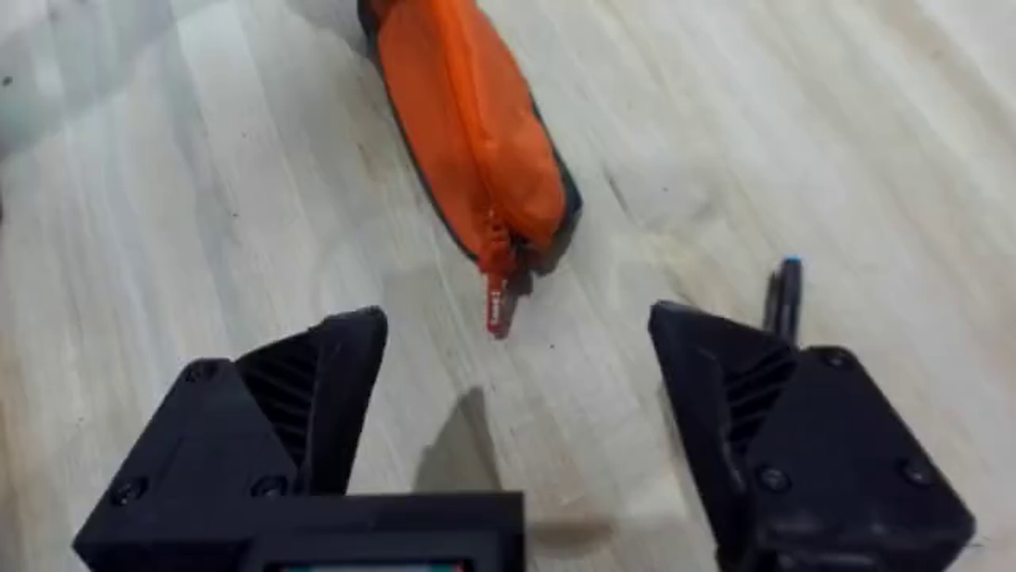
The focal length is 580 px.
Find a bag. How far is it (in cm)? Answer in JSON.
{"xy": [469, 118], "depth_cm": 27.6}
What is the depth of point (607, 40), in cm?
38.3
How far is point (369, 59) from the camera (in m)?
0.400
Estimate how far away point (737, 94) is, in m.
0.361
